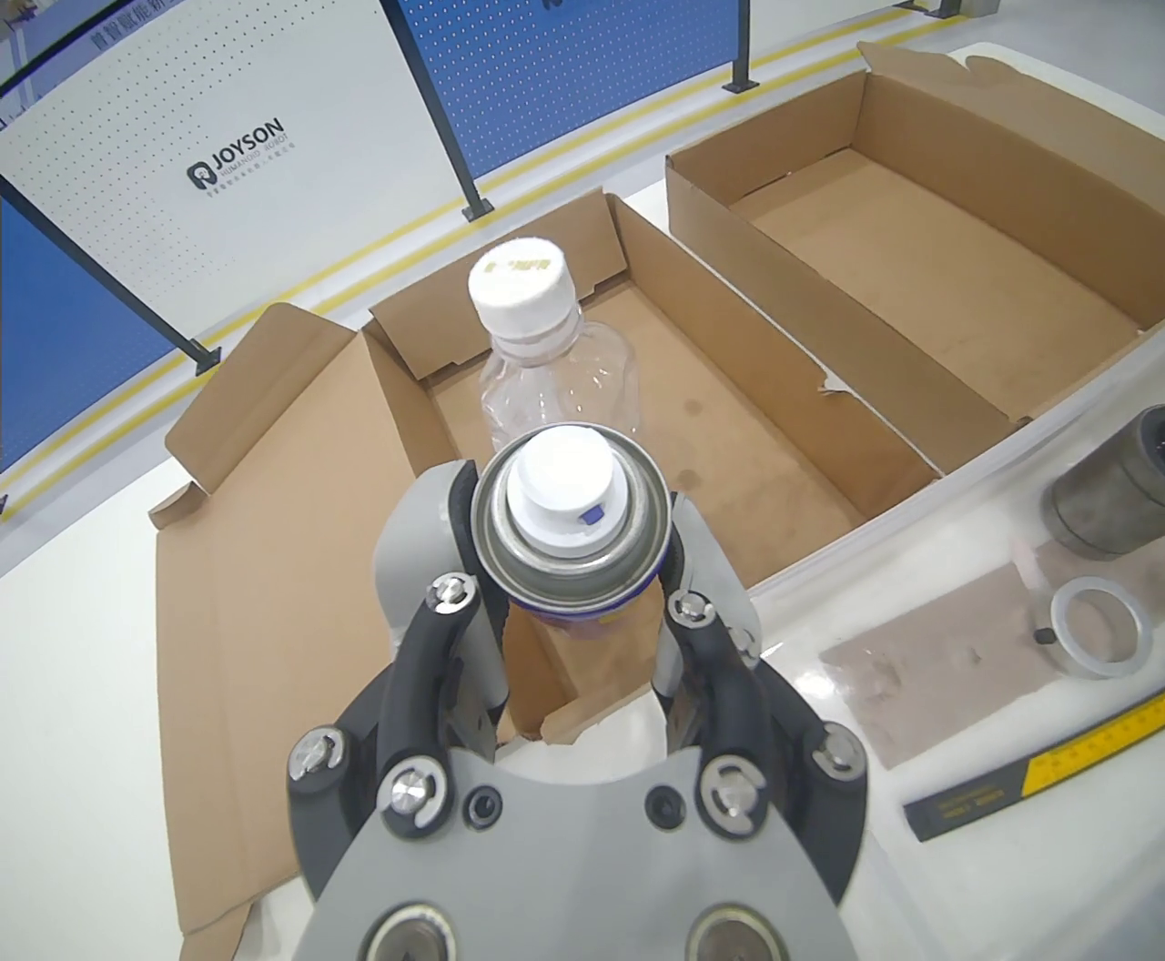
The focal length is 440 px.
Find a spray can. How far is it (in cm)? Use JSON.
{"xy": [572, 505], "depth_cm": 8.4}
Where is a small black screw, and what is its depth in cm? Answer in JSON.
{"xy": [665, 805], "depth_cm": 6.0}
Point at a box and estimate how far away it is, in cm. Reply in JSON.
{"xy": [957, 235], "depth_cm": 32.2}
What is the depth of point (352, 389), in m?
0.31
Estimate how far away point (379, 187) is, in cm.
181.7
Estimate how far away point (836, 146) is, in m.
0.39
